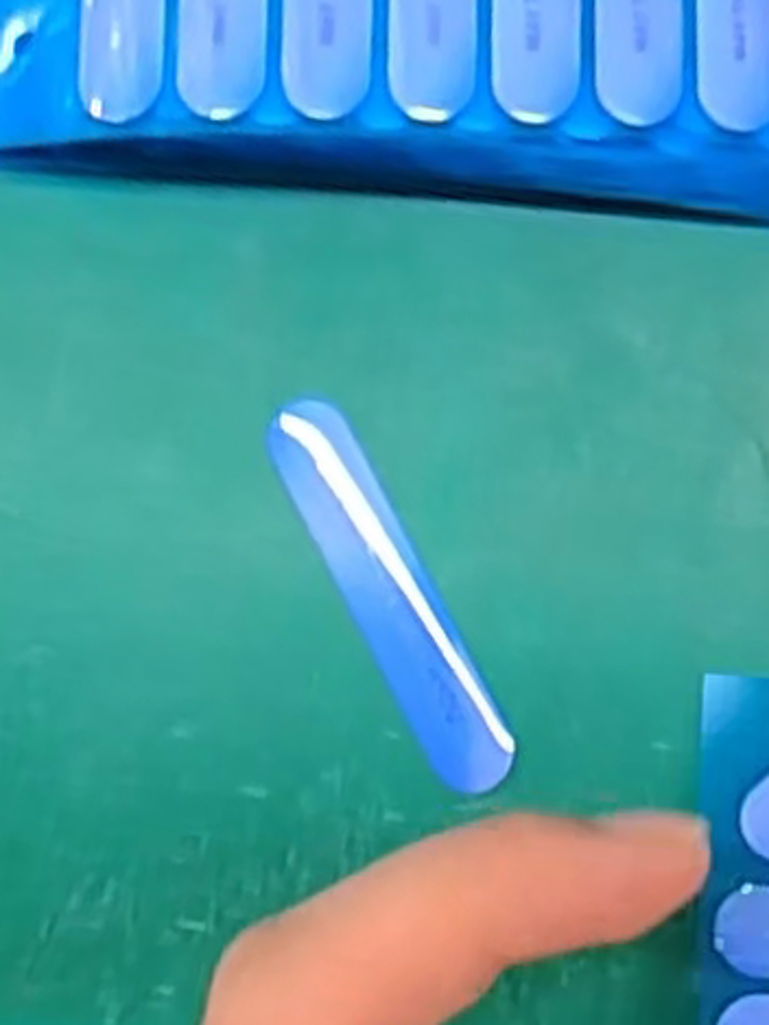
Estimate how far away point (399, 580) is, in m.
0.171
